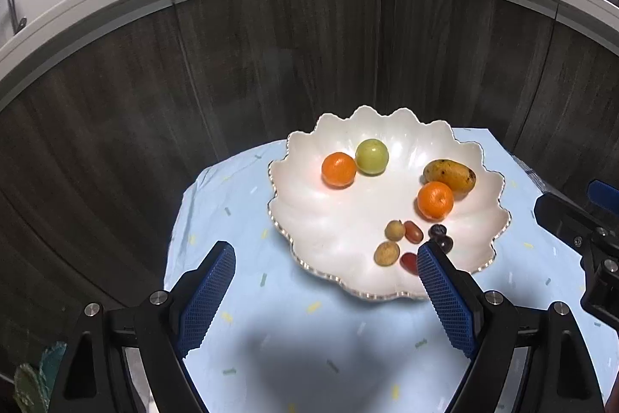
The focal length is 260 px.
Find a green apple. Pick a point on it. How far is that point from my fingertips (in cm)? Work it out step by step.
Where the fingertips would meet: at (325, 241), depth ≈ 13.1 cm
Green apple: at (372, 156), depth ≈ 34.6 cm
Forward = object depth - fingertip depth = 34.6 - 13.1 = 21.5 cm
Right of the fingertips ≈ 6.1 cm
Down from the fingertips ≈ -5.7 cm
Total distance = sqrt(forward^2 + right^2 + down^2) = sqrt(21.5^2 + 6.1^2 + (-5.7)^2) = 23.1 cm
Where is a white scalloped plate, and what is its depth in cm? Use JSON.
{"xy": [311, 220], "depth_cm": 31.0}
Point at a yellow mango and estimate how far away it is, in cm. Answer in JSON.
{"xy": [449, 174], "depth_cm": 29.6}
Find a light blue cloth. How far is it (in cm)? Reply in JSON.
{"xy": [311, 361], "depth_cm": 20.3}
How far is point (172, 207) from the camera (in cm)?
43.2
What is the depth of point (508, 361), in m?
0.041
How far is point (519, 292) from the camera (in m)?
0.227
